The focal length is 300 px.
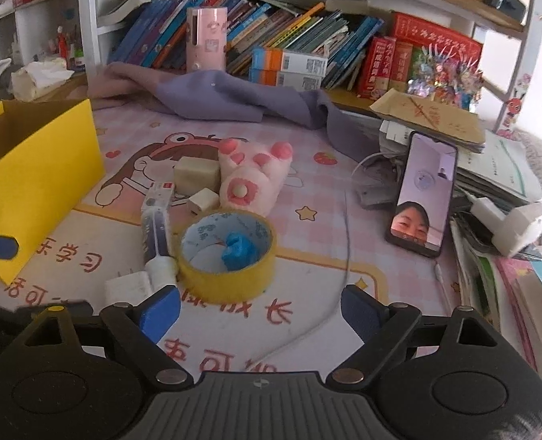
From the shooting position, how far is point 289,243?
0.317m

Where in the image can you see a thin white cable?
(349, 248)

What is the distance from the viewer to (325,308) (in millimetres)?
263

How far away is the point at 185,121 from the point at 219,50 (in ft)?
0.556

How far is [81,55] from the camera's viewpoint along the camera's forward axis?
605mm

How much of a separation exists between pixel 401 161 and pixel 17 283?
1.663ft

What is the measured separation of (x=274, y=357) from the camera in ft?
0.738

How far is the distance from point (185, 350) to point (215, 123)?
1.298 ft

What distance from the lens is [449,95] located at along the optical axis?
0.480m

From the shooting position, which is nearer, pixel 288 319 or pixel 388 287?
pixel 288 319

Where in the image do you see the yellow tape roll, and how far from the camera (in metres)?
(227, 256), 0.255 metres

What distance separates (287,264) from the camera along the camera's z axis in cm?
29.7

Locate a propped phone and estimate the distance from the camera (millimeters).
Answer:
(424,196), 334 millimeters

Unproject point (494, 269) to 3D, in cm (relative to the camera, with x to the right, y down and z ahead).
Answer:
(24.4, 5.4, 25.6)

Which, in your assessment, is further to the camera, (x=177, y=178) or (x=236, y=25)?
(x=236, y=25)

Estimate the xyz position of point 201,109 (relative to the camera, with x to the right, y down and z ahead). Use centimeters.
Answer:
(-12.1, -19.4, 48.9)

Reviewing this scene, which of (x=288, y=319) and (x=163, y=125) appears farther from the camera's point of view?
(x=163, y=125)

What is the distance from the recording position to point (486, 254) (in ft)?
0.924

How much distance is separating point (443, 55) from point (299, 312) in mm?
552

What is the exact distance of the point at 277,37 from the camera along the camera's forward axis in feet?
1.730
